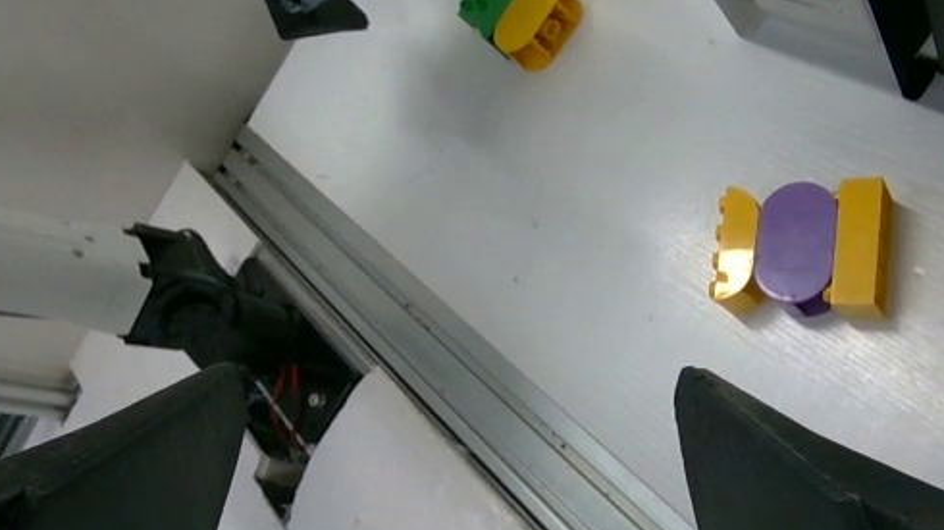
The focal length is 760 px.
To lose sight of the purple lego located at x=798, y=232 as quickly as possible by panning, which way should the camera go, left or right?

left

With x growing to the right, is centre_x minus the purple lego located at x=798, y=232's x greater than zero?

no

